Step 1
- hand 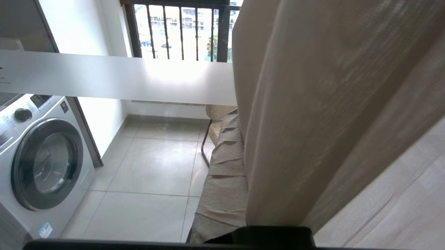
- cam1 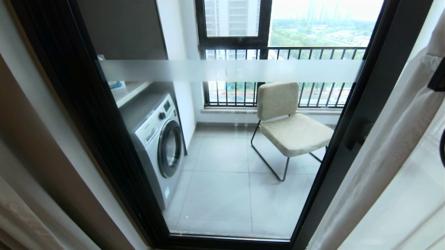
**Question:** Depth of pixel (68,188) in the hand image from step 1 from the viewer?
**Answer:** 4.2 feet

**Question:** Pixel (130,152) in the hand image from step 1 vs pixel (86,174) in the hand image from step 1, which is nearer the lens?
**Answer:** pixel (86,174) in the hand image from step 1

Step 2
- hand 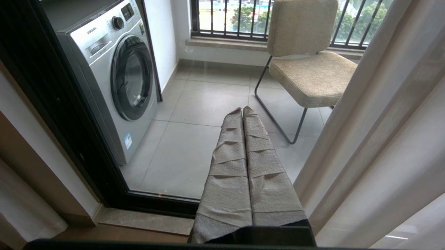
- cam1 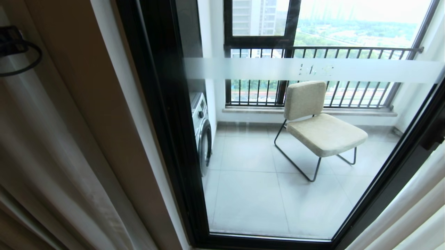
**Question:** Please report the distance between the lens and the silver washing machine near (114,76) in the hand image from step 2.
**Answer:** 3.4 feet

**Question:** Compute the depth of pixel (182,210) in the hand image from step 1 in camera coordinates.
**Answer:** 4.9 feet

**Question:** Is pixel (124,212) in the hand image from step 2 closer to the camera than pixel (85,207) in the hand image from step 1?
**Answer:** yes

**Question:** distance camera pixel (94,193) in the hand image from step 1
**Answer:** 5.0 feet

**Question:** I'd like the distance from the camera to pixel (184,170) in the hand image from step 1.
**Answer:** 5.7 feet

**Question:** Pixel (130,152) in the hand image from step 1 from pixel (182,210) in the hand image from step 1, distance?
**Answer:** 2.2 feet

